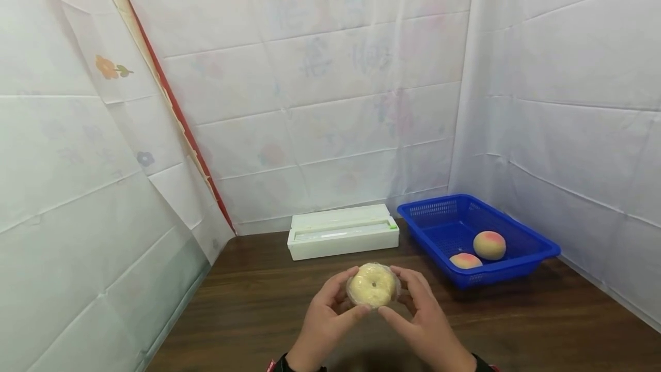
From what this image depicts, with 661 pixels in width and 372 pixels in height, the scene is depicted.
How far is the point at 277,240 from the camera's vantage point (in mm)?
905

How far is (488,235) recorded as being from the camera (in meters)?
0.670

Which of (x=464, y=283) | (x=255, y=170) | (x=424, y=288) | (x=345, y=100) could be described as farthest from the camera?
(x=255, y=170)

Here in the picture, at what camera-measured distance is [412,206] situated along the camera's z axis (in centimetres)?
82.8

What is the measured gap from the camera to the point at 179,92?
2.382ft

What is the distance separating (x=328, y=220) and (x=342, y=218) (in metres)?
0.049

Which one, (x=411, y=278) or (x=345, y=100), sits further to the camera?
(x=345, y=100)

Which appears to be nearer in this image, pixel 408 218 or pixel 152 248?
pixel 152 248

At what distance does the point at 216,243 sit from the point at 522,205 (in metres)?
1.012

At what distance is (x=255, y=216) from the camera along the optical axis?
0.910 meters

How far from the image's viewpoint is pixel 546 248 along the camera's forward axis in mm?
569

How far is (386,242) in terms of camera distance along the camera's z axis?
73.9 centimetres

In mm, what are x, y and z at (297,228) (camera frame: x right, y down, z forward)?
(-140, 158, 812)

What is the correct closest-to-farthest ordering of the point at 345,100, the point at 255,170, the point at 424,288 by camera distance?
the point at 424,288
the point at 345,100
the point at 255,170

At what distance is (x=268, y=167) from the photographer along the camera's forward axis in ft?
2.736

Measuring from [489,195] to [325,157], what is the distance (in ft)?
2.067

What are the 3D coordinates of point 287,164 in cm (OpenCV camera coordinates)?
(-17.5, -7.8, 83.0)

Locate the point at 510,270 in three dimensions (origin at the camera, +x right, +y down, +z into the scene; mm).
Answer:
(385, 212, 544)

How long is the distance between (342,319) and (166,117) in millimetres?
768

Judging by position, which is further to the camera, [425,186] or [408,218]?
[425,186]

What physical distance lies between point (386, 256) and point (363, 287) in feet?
1.179

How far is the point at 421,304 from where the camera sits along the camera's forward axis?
1.194 feet

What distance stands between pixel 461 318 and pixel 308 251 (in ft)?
1.395
